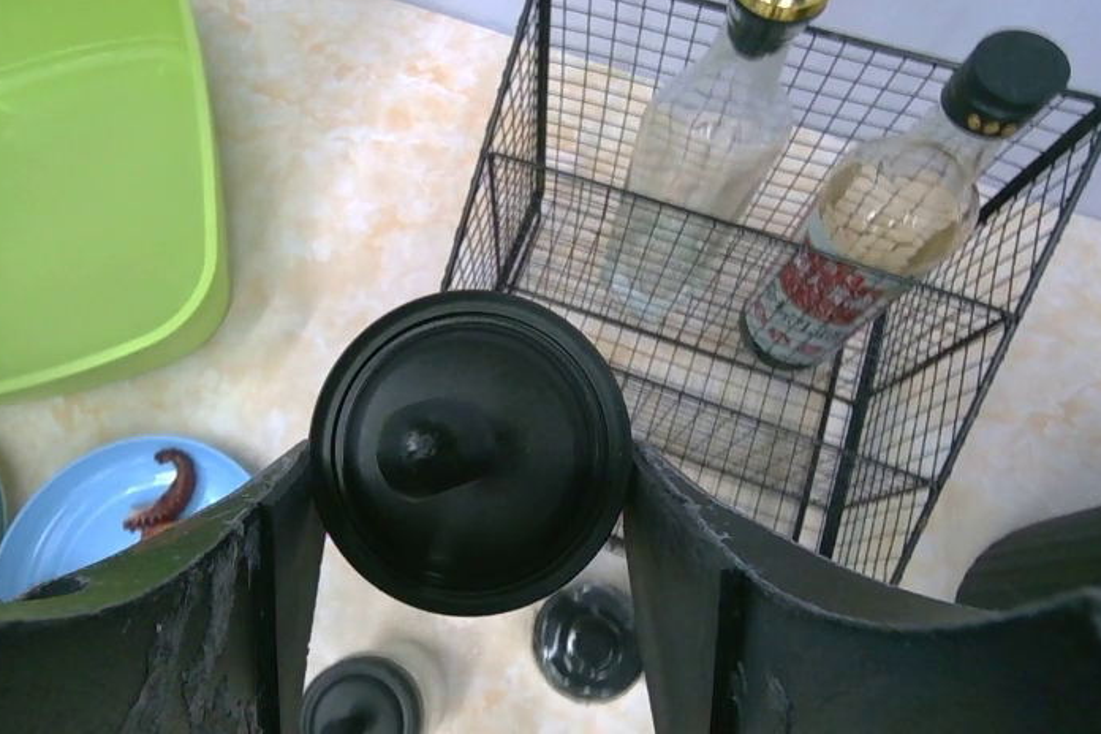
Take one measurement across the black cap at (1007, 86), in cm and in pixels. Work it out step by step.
Actual size: about 2.9 cm
Edges: (973, 52), (1035, 113)
Size in pixels = sqrt((1035 - 973)^2 + (113 - 52)^2) = 87 px
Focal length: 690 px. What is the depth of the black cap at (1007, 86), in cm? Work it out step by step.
Depth = focal length * actual size / size in pixels = 690 * 2.9 / 87 = 23.0 cm
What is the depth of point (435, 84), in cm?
59.1
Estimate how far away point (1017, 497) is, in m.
0.457
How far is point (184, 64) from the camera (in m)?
0.605
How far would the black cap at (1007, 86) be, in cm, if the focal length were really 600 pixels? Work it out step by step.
Depth = focal length * actual size / size in pixels = 600 * 2.9 / 87 = 20.0 cm
